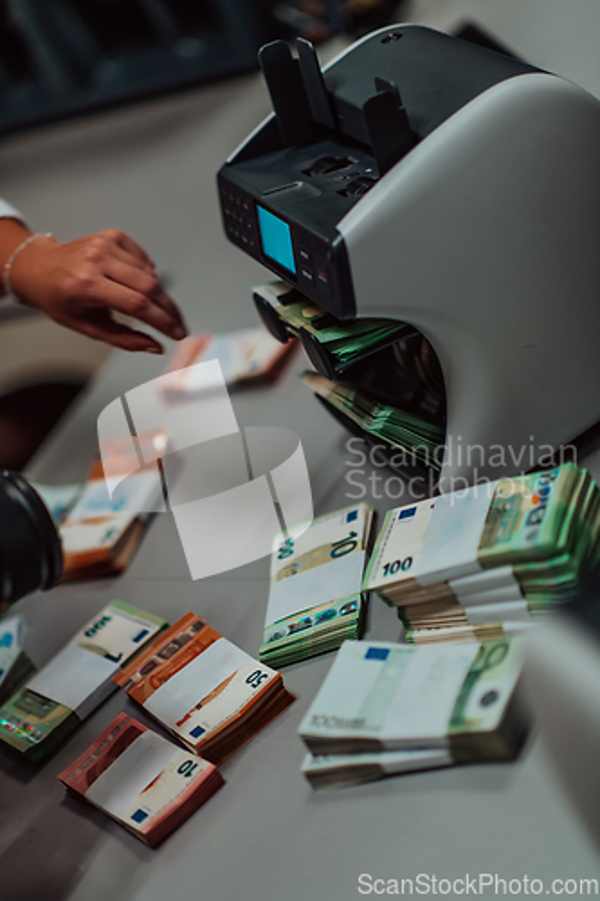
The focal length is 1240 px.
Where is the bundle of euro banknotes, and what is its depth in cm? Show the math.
Location: (489, 555)
Edge pixels: (381, 595), (599, 514)
Apparent span = √((599 - 381)² + (595 - 514)²) = 233 px
Real span ≈ 13.5 cm
Depth = focal length · real span / apparent span = 1240 · 13.5 / 233 = 71.8 cm
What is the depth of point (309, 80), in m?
0.835
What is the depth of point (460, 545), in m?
0.722
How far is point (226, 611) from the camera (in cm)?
86.7
